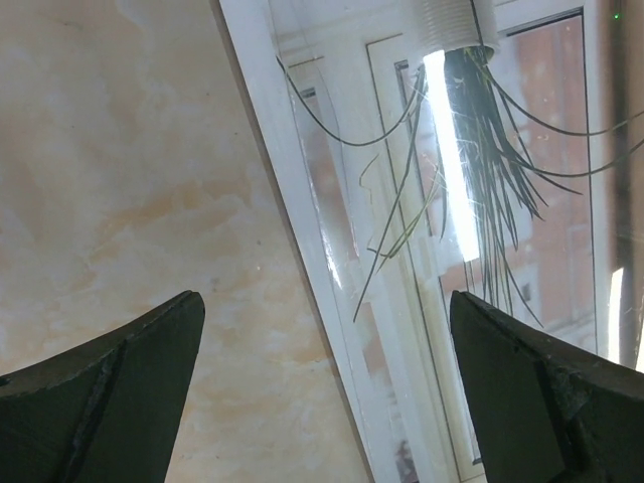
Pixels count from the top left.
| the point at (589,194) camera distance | 246 millimeters |
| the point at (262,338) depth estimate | 237 millimeters |
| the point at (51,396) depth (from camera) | 68 millimeters |
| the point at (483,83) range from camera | 212 millimeters |
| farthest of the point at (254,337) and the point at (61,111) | The point at (254,337) |
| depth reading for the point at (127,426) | 93 millimeters |
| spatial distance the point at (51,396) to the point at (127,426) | 30 millimeters |
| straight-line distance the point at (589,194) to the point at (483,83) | 96 millimeters |
